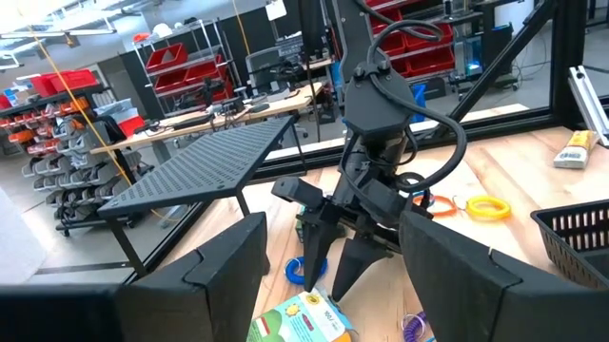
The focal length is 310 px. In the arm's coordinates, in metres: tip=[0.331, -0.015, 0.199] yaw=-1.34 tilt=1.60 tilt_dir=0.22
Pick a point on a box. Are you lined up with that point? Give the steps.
Box: pixel (307, 319)
Going straight down, the gripper lands: below the image
Error right in the image ≈ -0.056 m
Error up in the image ≈ 0.142 m
Image right, in the arm's axes = (cos(yaw), sin(yaw)) = (cos(-1.34), sin(-1.34)) = (0.229, -0.973)
Image up, in the arm's axes = (-sin(yaw), cos(yaw)) = (0.973, 0.229)
Move = error right * image right + error up * image up = -0.056 * (0.229, -0.973) + 0.142 * (0.973, 0.229) = (0.125, 0.087) m
Target = tip + move = (0.331, -0.015) + (0.125, 0.087) = (0.456, 0.072) m
Distance to move = sqrt(0.125^2 + 0.087^2) = 0.152 m
Lined up (within 0.02 m)? 0.152 >= 0.02, so no
